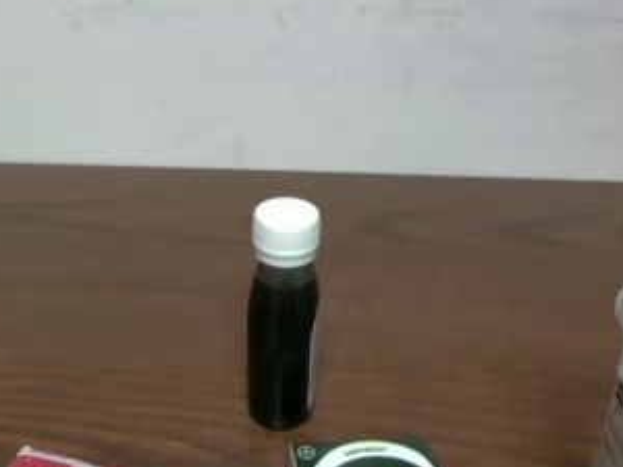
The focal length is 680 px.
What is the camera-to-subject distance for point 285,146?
0.614 meters

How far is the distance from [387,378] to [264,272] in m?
0.120

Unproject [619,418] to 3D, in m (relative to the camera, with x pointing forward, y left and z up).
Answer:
(0.282, -0.127, -0.077)

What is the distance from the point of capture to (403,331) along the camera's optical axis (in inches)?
16.48

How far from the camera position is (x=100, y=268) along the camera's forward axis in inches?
18.47

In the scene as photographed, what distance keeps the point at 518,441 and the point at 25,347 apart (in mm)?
280

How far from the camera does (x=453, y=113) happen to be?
59.7cm

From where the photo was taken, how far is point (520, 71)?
580 millimetres

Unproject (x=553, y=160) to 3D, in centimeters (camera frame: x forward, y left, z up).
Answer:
(61.6, -21.3, 6.3)

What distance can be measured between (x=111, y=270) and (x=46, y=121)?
8.41 inches

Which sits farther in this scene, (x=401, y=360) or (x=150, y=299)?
(x=150, y=299)

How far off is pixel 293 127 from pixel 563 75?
0.229 meters

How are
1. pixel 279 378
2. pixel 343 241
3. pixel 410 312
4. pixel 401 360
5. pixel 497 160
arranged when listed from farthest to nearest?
1. pixel 497 160
2. pixel 343 241
3. pixel 410 312
4. pixel 401 360
5. pixel 279 378

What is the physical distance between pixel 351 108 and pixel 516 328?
25.7 cm

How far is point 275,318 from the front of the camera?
11.99 inches

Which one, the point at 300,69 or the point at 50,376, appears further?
the point at 300,69

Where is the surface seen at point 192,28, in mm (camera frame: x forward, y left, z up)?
(566, 100, 170)

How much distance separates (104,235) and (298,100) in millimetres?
205

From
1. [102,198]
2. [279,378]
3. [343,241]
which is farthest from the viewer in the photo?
[102,198]

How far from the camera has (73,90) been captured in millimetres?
592

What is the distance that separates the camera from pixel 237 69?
582mm

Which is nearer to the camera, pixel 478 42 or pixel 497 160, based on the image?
pixel 478 42

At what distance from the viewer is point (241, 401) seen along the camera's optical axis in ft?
1.163
